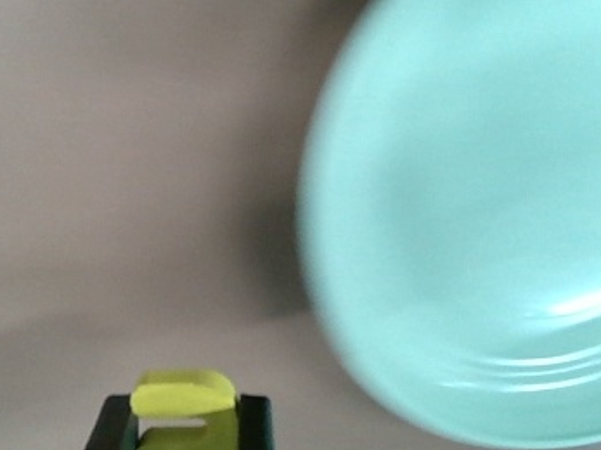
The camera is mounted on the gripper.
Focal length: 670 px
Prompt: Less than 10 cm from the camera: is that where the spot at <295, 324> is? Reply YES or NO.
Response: NO

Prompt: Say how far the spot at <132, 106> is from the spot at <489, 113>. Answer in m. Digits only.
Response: 0.11

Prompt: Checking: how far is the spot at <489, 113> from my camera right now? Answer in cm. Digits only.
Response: 21

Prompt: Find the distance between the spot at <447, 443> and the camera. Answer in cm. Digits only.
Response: 28

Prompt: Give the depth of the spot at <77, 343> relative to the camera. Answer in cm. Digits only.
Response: 23

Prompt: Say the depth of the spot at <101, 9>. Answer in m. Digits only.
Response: 0.18

